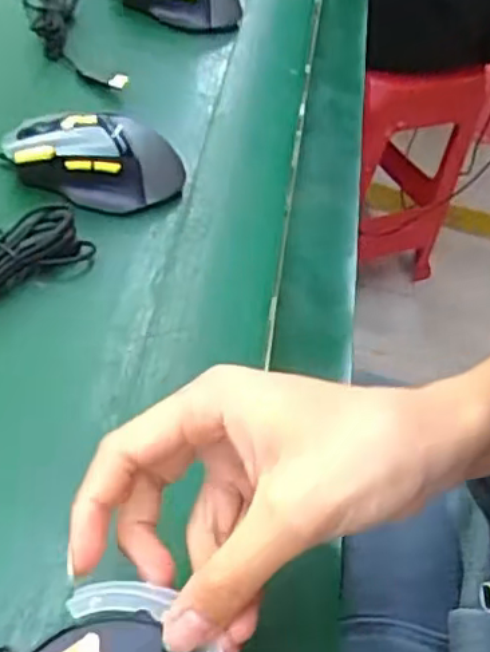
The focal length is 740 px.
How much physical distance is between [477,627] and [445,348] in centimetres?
114.0

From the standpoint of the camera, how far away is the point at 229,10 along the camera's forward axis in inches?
27.91

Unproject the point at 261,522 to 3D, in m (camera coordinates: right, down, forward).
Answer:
(0.006, 0.065, 0.242)

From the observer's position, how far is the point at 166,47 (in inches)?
26.03

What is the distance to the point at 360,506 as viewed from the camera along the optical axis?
0.244 metres

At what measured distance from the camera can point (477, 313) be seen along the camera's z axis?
154.2 cm

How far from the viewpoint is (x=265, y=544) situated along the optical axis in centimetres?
23.8

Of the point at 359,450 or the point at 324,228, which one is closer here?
the point at 359,450

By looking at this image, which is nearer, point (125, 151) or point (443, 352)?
point (125, 151)

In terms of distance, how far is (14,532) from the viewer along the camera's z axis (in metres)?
0.505

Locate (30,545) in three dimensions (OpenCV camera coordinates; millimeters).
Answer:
(-151, 154, 509)

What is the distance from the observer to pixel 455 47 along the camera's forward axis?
1.280m

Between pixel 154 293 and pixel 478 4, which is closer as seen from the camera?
pixel 154 293

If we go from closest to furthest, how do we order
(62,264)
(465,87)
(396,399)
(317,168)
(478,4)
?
(396,399)
(62,264)
(317,168)
(478,4)
(465,87)

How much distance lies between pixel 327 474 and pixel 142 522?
77 mm

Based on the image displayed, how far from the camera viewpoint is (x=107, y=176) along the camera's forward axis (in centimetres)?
49.2

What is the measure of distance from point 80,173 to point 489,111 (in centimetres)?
117.9

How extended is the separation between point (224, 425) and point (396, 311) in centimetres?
129.4

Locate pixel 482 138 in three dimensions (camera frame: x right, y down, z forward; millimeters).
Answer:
(474, -372, 1524)

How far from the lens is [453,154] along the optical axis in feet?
5.037

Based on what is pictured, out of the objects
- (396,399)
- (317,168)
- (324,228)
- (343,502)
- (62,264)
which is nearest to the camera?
(343,502)

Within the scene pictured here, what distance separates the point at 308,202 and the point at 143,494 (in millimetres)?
307

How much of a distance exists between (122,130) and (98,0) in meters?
0.249
